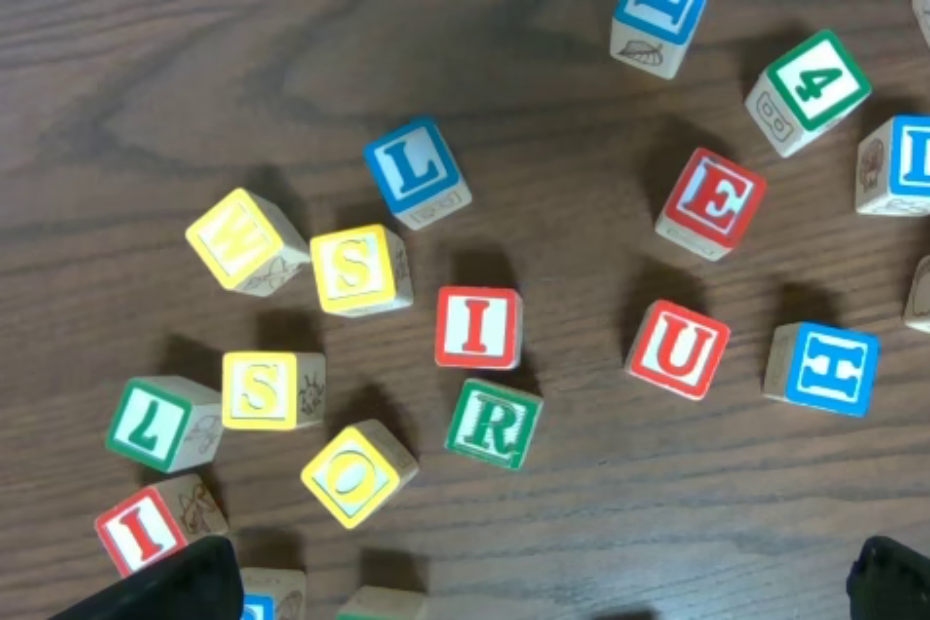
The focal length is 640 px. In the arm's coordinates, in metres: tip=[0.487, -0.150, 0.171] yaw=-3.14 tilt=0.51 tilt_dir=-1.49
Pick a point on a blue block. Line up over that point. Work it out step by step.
Blue block: pixel (835, 357)
Spot straight below the gripper: (553, 453)
Offset right in the picture ≈ 0.105 m
Offset up in the picture ≈ 0.041 m
Picture right, in the arm's axes = (cos(yaw), sin(yaw)) = (cos(-3.14), sin(-3.14)) = (-1.000, -0.002)
Picture up, in the arm's axes = (-sin(yaw), cos(yaw)) = (0.002, -1.000)
Move = offset right × picture right + offset up × picture up = 0.105 × (-1.000, -0.002) + 0.041 × (0.002, -1.000) = (-0.105, -0.041) m
Goal = tip + move = (0.487, -0.150) + (-0.105, -0.041) = (0.382, -0.191) m
Length of the move = √((-0.105)² + (-0.041)²) = 0.113 m
Already lined up (within 0.02 m)? 0.113 ≥ 0.02, so no
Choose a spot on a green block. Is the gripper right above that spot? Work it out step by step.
Green block: pixel (498, 410)
Spot straight below the gripper: (553, 453)
Offset right in the picture ≈ -0.020 m
Offset up in the picture ≈ 0.019 m
Picture right, in the arm's axes = (cos(yaw), sin(yaw)) = (cos(-3.14), sin(-3.14)) = (-1.000, -0.002)
Picture up, in the arm's axes = (-sin(yaw), cos(yaw)) = (0.002, -1.000)
Move = offset right × picture right + offset up × picture up = -0.020 × (-1.000, -0.002) + 0.019 × (0.002, -1.000) = (0.020, -0.019) m
Goal = tip + move = (0.487, -0.150) + (0.020, -0.019) = (0.507, -0.169) m
Length of the move = √(0.020² + (-0.019)²) = 0.028 m
Lined up (within 0.02 m)? 0.028 ≥ 0.02, so no
